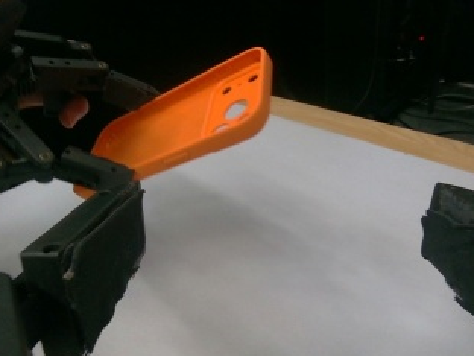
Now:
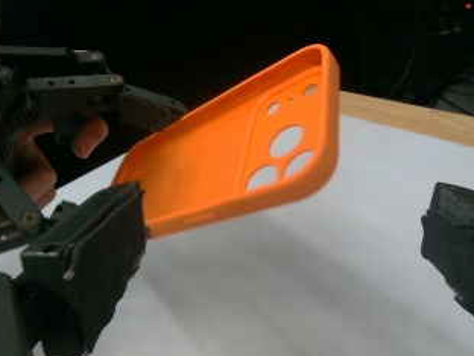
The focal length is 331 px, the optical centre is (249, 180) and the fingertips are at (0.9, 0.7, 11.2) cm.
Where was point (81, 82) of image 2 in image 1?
[75, 64]
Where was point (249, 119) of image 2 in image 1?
[210, 98]
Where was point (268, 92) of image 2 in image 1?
[223, 80]
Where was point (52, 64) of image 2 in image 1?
[50, 48]
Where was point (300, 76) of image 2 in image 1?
[246, 69]
